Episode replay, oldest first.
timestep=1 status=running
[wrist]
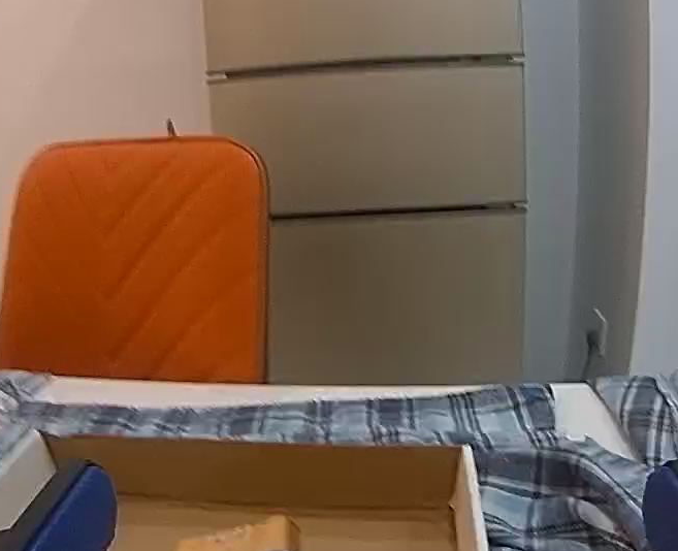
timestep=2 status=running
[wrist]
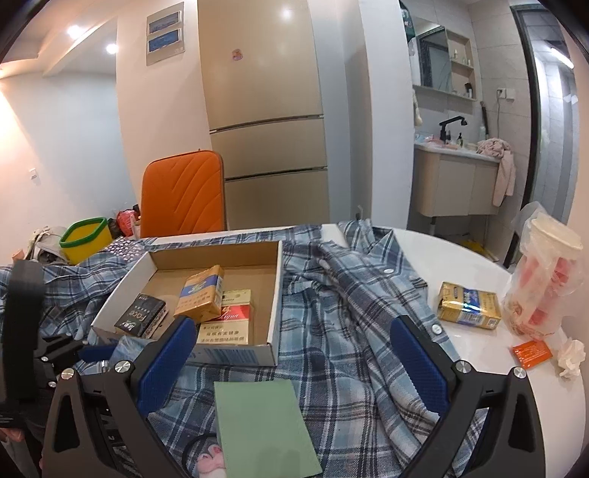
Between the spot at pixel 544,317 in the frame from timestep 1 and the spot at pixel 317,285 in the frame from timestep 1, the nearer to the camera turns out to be the spot at pixel 317,285 in the frame from timestep 1.
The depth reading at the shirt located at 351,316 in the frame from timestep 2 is 25.0 centimetres.
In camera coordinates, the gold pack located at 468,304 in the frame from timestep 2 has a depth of 21.2 centimetres.
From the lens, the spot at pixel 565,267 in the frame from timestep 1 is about 161.4 centimetres away.
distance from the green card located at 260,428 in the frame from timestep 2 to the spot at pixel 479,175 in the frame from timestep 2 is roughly 164.2 centimetres
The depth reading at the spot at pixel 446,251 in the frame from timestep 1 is 106.8 centimetres.
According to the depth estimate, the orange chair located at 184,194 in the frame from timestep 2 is 55.0 centimetres from the camera.
